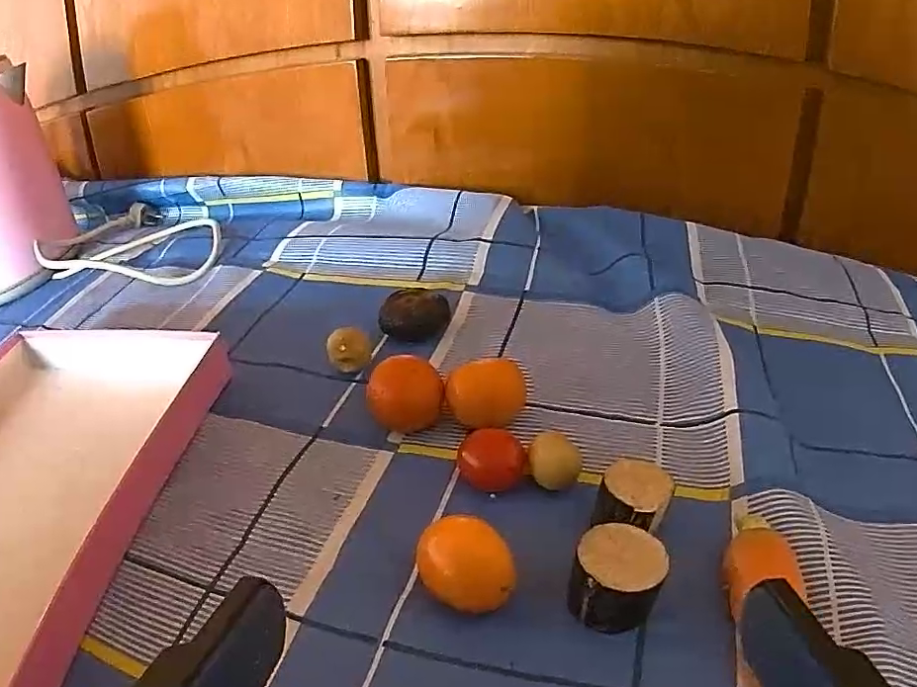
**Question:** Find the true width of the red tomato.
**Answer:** ~3.1 centimetres.

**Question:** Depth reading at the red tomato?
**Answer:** ~27.2 centimetres.

